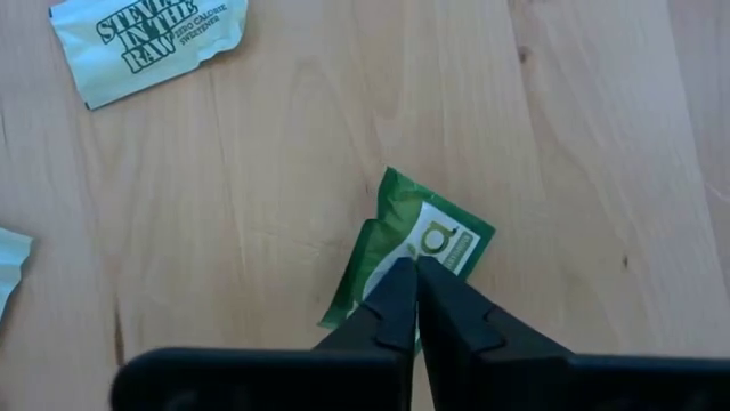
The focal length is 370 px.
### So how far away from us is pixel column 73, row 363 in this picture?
Estimated at 113 mm.

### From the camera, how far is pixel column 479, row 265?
About 110 mm from the camera.

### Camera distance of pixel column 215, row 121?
112 mm.

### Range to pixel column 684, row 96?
The depth is 110 mm.

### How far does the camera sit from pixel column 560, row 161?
That's 110 mm.

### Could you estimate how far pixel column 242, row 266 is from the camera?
It's roughly 112 mm from the lens.

